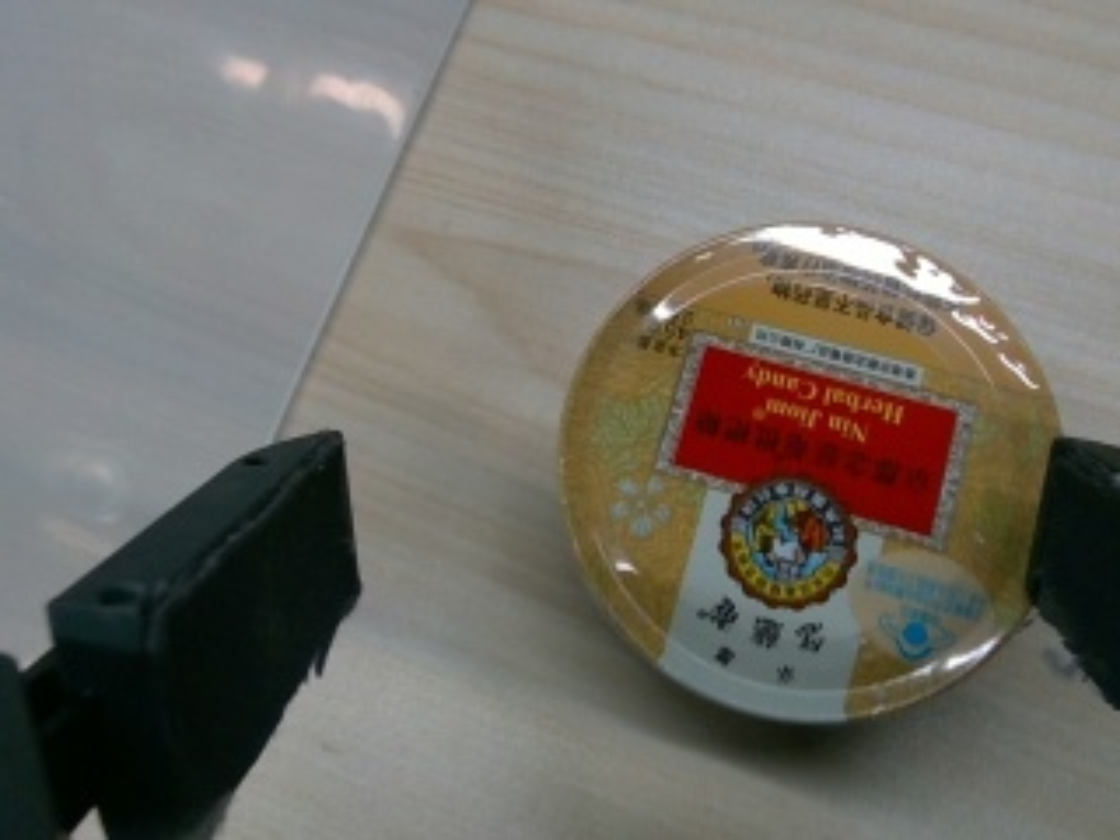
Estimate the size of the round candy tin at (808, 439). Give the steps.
Physical size ~ 6.9 cm
Opposite edges: (761, 712), (845, 229)
Size in the image = sqrt((845 - 761)**2 + (712 - 229)**2) = 490 px
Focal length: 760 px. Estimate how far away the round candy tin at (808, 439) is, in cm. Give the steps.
Distance from the camera = focal length * physical size / size in the image = 760 * 6.9 / 490 = 10.7 cm
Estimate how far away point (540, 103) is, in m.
0.145
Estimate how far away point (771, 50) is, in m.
0.143
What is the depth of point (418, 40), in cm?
14.9
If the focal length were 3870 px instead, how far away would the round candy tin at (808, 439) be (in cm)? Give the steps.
Distance from the camera = focal length * physical size / size in the image = 3870 * 6.9 / 490 = 54.5 cm
